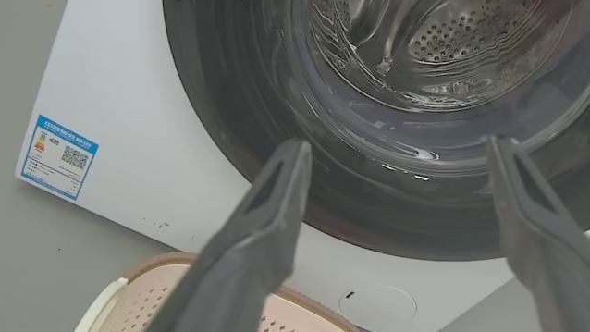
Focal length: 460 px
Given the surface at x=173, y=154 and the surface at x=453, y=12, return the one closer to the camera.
The surface at x=453, y=12.
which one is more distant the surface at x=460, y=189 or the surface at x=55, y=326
The surface at x=55, y=326.
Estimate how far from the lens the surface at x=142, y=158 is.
57.9cm.
